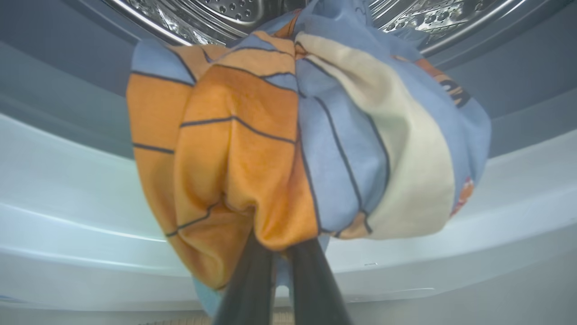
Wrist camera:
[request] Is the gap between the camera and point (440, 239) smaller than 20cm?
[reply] Yes
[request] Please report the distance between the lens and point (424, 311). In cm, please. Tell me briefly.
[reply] I'd estimate 36.0cm.
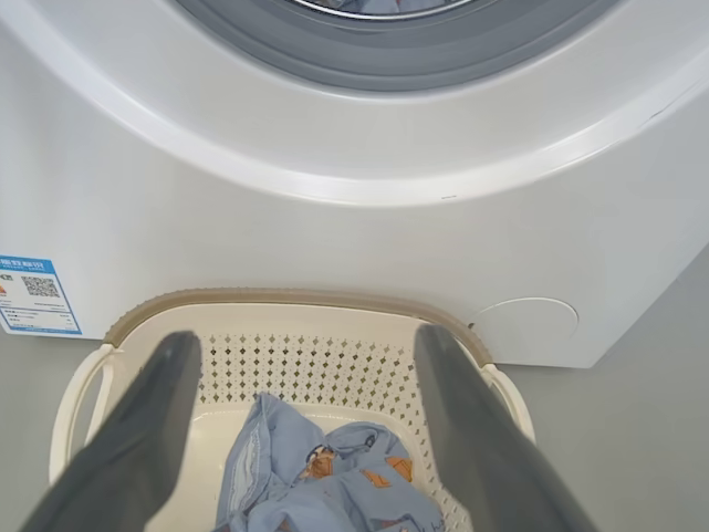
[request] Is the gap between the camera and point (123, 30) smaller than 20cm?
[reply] No
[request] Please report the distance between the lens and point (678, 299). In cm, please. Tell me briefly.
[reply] I'd estimate 67.4cm.
